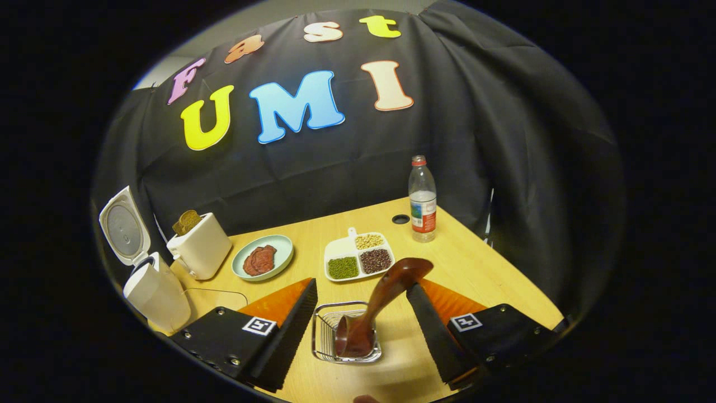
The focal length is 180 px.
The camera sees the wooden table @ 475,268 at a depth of 28.4 centimetres.
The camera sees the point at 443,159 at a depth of 67.9 centimetres.
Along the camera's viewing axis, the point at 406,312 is 24.2 centimetres out.
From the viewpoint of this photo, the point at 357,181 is 72.6 centimetres away.
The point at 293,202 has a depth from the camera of 71.6 centimetres.
